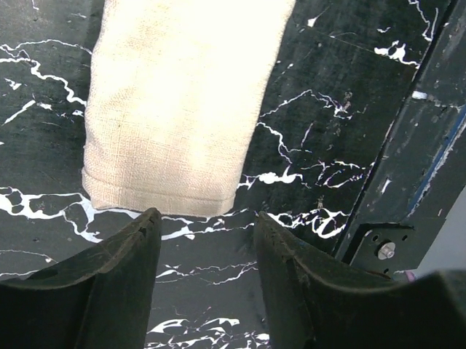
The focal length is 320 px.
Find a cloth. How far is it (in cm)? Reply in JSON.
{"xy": [186, 52], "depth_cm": 13.7}
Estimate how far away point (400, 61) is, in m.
0.209
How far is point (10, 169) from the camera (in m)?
0.156
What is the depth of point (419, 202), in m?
0.286
